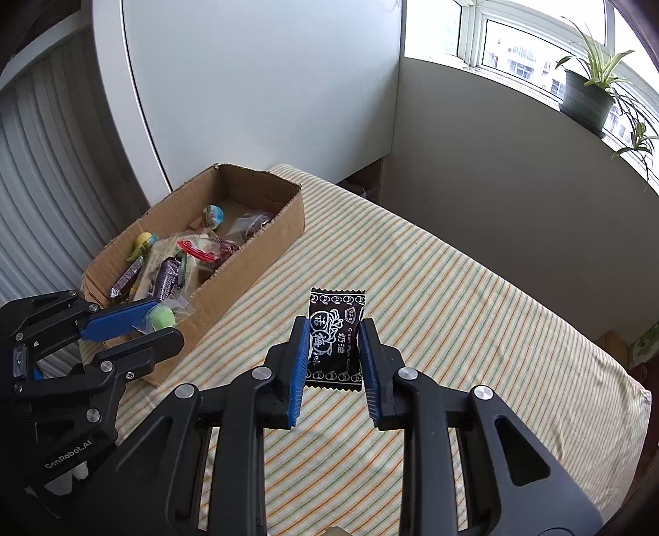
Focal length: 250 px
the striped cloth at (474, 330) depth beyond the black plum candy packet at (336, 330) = 0.105 m
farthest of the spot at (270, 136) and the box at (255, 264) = the spot at (270, 136)
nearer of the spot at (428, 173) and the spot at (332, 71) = the spot at (332, 71)
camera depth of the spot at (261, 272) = 0.268 m
